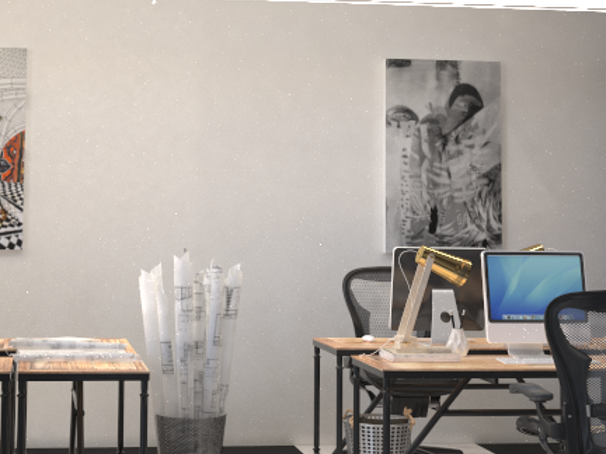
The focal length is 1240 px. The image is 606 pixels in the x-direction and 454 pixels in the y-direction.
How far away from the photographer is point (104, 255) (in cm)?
730

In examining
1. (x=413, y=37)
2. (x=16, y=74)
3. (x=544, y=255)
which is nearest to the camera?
(x=544, y=255)

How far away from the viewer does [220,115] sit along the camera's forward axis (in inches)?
293

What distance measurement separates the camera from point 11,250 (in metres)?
7.19

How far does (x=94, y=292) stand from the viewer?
7.29 m

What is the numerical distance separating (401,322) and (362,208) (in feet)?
6.69

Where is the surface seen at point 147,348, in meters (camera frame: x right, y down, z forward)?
(-0.76, 0.59, 6.10)

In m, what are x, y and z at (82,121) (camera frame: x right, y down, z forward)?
(-1.31, -0.62, 7.27)

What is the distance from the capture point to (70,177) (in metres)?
7.26

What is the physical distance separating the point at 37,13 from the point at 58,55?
28 cm

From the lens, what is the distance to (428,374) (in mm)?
5292

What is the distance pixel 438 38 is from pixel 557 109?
877mm

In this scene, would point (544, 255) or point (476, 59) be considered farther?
point (476, 59)

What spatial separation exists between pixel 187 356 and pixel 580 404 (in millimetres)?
1901

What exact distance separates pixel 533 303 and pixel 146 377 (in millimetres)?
1858

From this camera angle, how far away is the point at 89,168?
728 cm

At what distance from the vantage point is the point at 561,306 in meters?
4.94

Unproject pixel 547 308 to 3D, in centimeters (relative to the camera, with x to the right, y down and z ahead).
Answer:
(94, 31, 494)

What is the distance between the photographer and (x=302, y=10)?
754 centimetres

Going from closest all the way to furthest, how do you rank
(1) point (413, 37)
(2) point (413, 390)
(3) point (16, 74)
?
(2) point (413, 390)
(3) point (16, 74)
(1) point (413, 37)

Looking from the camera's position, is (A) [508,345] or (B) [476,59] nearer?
(A) [508,345]

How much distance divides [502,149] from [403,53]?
2.81ft

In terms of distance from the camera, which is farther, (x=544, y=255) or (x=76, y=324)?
(x=76, y=324)
